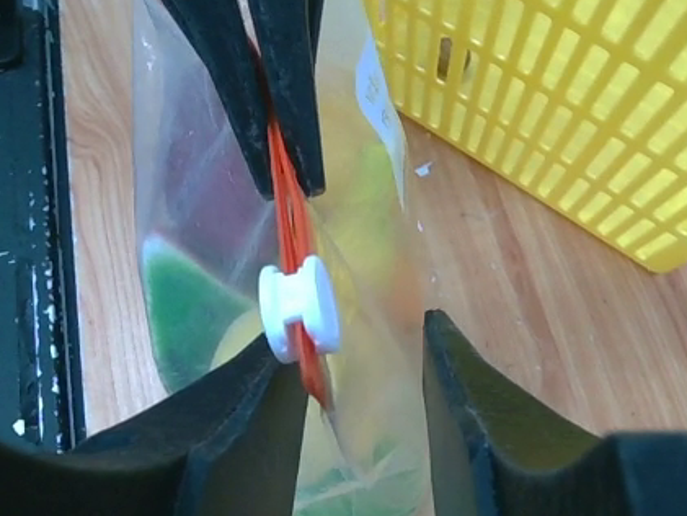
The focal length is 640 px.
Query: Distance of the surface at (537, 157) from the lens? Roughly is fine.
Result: Its depth is about 0.37 meters.
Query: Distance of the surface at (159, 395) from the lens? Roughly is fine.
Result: Its depth is about 0.36 meters.
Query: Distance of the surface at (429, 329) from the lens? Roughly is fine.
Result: Its depth is about 0.13 meters.
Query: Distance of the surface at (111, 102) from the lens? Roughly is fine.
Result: Its depth is about 0.44 meters.
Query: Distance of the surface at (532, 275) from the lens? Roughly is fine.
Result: Its depth is about 0.40 meters.
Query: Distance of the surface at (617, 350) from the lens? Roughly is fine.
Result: Its depth is about 0.38 meters.
